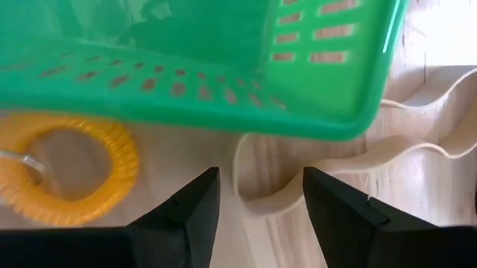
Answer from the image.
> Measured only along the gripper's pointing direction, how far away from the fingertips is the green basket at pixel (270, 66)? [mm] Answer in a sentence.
Depth-wise, along the approach, the green basket lies in front of the fingers by 9 mm.
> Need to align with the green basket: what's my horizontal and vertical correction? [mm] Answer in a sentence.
Getting the TCP in line with the green basket takes 1 mm right and 46 mm up.
